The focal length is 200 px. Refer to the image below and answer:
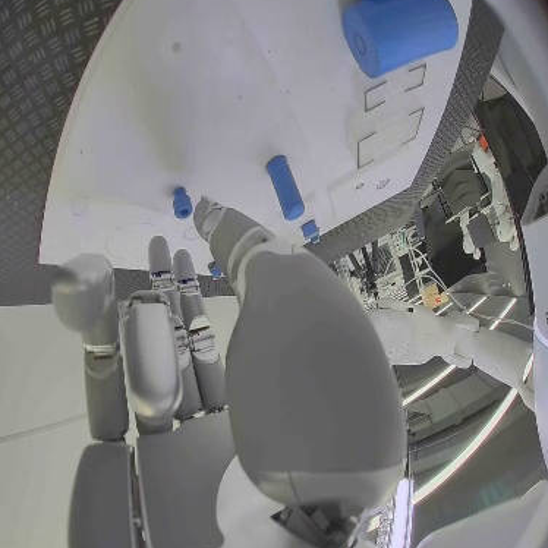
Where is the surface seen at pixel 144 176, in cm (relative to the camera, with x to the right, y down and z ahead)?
(-8.5, -5.5, 10.9)

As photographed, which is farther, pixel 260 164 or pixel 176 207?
pixel 260 164

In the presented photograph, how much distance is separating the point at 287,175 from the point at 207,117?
0.07 m

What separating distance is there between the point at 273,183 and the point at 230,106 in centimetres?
5.6

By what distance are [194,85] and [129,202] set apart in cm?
8.9

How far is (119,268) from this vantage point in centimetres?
19.6

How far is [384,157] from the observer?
0.668ft

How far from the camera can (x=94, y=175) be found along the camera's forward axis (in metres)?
0.08

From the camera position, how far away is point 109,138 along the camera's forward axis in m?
0.07

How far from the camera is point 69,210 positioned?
9.2 centimetres

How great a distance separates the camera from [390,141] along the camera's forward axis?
0.514ft

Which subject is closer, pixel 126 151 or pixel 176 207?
pixel 126 151

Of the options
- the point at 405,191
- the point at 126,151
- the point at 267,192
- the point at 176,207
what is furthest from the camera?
the point at 405,191

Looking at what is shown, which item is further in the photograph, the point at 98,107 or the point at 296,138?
the point at 296,138

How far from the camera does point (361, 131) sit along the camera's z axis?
141mm

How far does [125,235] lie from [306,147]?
0.18 metres

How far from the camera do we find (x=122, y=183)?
0.10 metres

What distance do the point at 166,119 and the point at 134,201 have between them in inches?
2.56

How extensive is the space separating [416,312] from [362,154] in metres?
0.34

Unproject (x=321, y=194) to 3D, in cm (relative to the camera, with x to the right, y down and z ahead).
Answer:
(6.0, -7.9, 23.9)

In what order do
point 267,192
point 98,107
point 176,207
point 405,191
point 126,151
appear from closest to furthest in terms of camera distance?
point 98,107
point 126,151
point 176,207
point 267,192
point 405,191

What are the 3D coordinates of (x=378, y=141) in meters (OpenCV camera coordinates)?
(0.095, -0.093, 0.152)

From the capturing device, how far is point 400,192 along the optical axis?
34.3 cm
